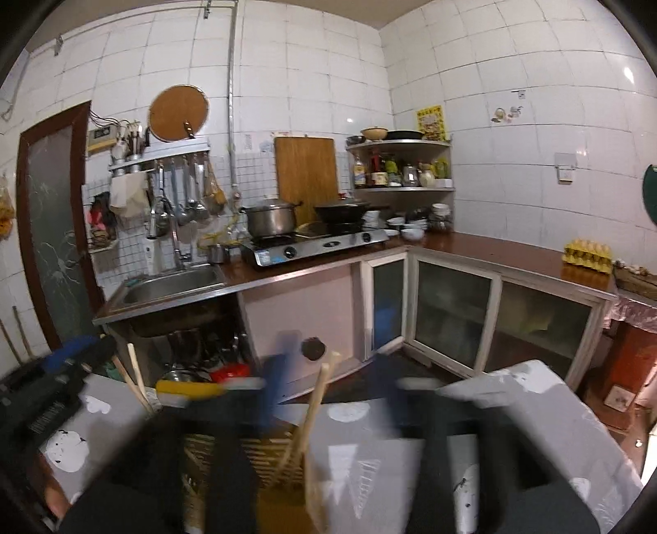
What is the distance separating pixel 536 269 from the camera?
796 mm

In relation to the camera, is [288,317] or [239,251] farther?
[239,251]

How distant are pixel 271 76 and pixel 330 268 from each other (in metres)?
1.339

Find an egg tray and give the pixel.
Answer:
(587, 254)

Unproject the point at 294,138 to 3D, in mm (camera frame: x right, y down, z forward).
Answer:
(-226, -843, 1464)

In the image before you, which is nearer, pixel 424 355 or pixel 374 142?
pixel 424 355

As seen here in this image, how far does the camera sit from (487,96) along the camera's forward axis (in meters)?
1.119

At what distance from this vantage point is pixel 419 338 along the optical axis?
4.841ft

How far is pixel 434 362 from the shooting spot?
134.0 cm

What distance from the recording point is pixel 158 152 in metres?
1.022

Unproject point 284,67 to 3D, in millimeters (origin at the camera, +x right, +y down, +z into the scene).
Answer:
(-309, -1391, 1311)

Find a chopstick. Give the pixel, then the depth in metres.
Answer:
(311,410), 0.163 metres

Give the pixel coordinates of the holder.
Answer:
(263,456)

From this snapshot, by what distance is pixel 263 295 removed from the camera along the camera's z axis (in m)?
1.012

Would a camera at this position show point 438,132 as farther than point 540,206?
Yes

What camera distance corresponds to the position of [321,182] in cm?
162.2

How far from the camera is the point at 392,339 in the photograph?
1485 millimetres

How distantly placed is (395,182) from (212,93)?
4.417 ft

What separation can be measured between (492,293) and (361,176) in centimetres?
118.7

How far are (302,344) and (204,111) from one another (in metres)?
1.420
